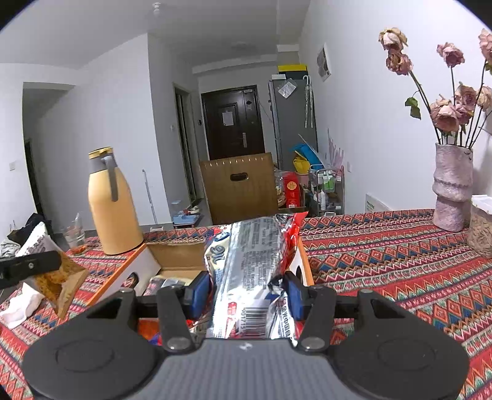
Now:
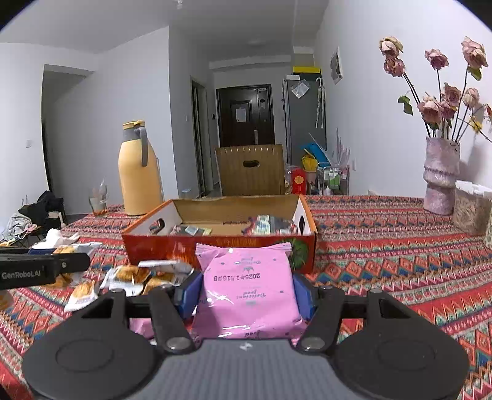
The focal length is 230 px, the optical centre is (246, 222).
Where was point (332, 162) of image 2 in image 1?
[325, 164]
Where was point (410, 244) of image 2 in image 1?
[426, 286]
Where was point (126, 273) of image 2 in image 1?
hidden
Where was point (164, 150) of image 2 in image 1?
[151, 163]
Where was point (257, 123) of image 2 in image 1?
[244, 126]
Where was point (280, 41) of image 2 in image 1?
[263, 40]
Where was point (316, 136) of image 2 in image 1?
[306, 137]
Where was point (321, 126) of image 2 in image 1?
[311, 126]
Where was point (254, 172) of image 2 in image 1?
[243, 185]
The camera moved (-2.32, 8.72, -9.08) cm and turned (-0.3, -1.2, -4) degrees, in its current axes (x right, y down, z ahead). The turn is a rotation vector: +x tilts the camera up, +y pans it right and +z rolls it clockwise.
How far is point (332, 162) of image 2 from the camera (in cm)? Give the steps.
Match in image 1: (325, 164)
Lens distortion: too large to triangulate
Estimated depth ≈ 255.9 cm
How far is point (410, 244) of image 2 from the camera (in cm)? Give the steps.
Match in image 1: (426, 286)
Lens distortion: too large to triangulate
Estimated depth ≈ 38.6 cm
